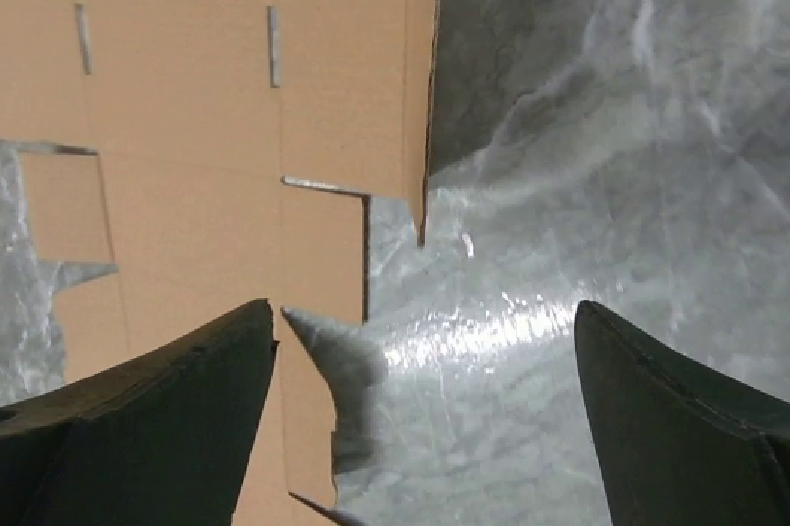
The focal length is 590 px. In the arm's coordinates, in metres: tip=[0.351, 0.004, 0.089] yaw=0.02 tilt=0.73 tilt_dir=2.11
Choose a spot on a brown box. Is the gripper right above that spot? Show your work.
Brown box: pixel (231, 40)
Spot straight below the gripper: (509, 249)
Offset right in the image ~ -0.116 m
Offset up in the image ~ 0.074 m
Image right, in the arm's axes = (cos(yaw), sin(yaw)) = (cos(0.02), sin(0.02)) = (1.000, 0.020)
Image up, in the arm's axes = (-sin(yaw), cos(yaw)) = (-0.020, 1.000)
Move = offset right * image right + offset up * image up = -0.116 * (1.000, 0.020) + 0.074 * (-0.020, 1.000) = (-0.117, 0.072) m
Goal = tip + move = (0.351, 0.004) + (-0.117, 0.072) = (0.234, 0.076) m
Distance to move = sqrt((-0.117)**2 + 0.072**2) = 0.137 m
Lined up (within 0.02 m)? 0.137 >= 0.02, so no
